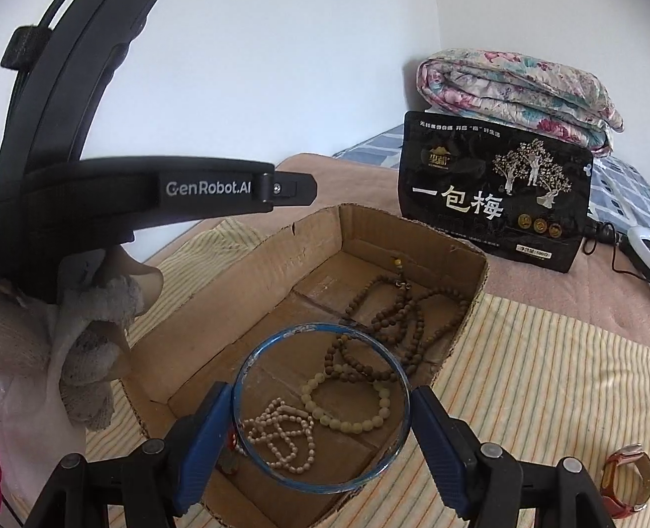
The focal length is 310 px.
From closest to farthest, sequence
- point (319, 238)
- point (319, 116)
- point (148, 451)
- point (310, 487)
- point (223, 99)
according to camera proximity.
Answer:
point (148, 451) → point (310, 487) → point (319, 238) → point (223, 99) → point (319, 116)

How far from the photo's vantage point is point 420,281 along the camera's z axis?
289 millimetres

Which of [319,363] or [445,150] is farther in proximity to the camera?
[445,150]

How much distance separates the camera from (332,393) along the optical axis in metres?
0.207

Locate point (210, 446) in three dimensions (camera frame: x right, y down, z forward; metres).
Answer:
(-0.035, 0.054, 0.075)

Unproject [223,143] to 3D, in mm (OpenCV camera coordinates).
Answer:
(-171, -211, 478)

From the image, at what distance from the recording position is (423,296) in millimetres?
259

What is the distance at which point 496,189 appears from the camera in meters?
0.310

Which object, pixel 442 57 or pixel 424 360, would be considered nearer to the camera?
pixel 424 360

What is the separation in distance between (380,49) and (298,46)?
0.380 m

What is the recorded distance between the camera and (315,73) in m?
0.594

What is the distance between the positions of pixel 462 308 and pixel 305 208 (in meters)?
0.281

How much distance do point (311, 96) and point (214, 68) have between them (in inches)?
10.14

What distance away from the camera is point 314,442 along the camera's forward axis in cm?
17.7

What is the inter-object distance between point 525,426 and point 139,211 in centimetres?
25.3

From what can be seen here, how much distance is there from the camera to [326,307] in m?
0.276

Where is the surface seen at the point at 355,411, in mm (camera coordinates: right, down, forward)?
(22, 101, 193)

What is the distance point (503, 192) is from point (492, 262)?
85 millimetres

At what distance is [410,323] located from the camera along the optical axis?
0.249 meters

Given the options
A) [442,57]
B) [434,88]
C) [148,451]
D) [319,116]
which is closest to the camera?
[148,451]

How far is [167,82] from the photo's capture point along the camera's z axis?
1.161ft

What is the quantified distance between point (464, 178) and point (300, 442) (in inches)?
12.66

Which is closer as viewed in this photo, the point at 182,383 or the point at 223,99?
the point at 182,383
